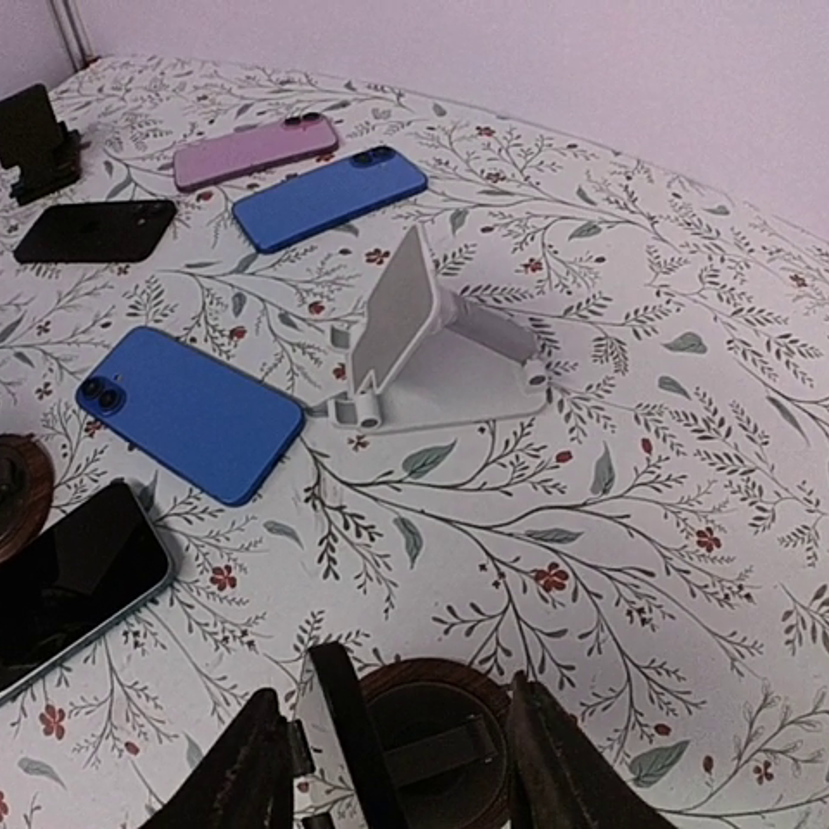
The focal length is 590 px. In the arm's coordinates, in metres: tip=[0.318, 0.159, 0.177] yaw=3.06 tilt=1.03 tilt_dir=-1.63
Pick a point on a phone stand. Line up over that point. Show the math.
Phone stand: at (489, 367)
Where the gripper would land: (414, 738)
Offset right in the picture ≈ 0.050 m
Offset up in the picture ≈ 0.199 m
Picture right, in the arm's axes = (cos(yaw), sin(yaw)) = (cos(3.06), sin(3.06)) = (-0.997, 0.082)
Picture up, in the arm's axes = (-sin(yaw), cos(yaw)) = (-0.082, -0.997)
Move = offset right × picture right + offset up × picture up = 0.050 × (-0.997, 0.082) + 0.199 × (-0.082, -0.997) = (-0.066, -0.194) m
Target = tip + move = (0.318, 0.159) + (-0.066, -0.194) = (0.252, -0.035) m
Distance to move = √((-0.066)² + (-0.194)²) = 0.205 m
Lined up to begin with (within 0.02 m)? 0.205 ≥ 0.02, so no
